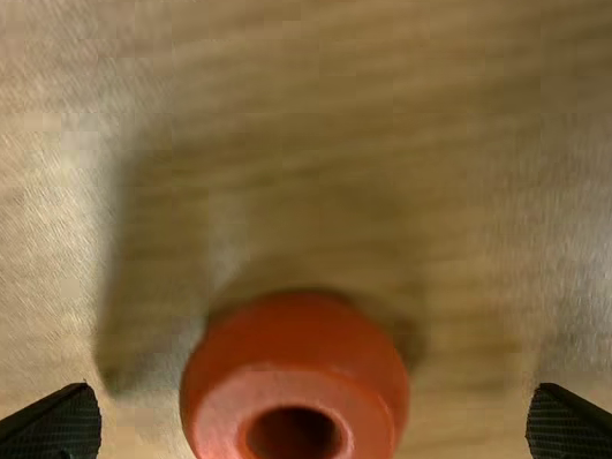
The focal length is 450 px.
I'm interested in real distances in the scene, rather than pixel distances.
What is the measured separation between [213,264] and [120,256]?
18 millimetres

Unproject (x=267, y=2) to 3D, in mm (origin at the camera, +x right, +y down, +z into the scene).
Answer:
(-6, -33, 67)

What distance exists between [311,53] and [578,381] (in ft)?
0.296

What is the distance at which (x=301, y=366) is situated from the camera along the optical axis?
0.071m

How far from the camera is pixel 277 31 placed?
0.068 meters

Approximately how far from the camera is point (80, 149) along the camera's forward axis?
0.252 ft

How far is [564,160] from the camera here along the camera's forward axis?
7.6cm

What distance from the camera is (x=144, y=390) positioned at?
10.1 cm

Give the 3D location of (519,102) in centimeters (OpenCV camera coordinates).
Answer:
(3.4, -2.1, 7.2)

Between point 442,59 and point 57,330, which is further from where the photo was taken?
point 57,330

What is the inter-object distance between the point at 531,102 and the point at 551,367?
0.059 m

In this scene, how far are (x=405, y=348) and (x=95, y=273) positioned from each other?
0.065 meters

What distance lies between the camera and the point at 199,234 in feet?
0.273

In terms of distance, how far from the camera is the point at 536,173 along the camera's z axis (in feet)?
0.253

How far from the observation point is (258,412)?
0.075m

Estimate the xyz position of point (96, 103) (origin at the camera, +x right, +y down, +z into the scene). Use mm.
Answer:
(-34, -21, 73)

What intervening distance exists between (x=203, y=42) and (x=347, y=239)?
1.61 inches

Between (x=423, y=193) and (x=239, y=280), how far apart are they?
0.038 m

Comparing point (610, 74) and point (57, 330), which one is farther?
point (57, 330)

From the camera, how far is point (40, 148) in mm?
77
